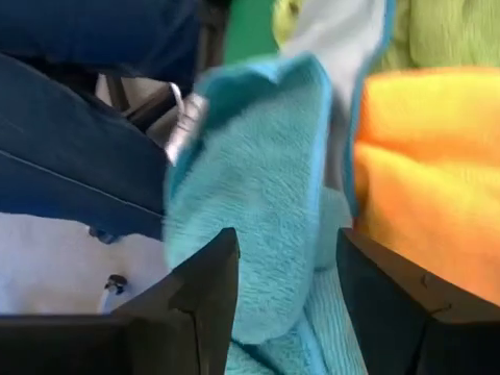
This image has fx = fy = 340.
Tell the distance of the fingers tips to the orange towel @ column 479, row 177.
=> roughly 9.0 cm
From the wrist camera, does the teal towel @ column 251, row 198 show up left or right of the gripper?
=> left
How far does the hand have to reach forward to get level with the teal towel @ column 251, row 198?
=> roughly 4.6 cm
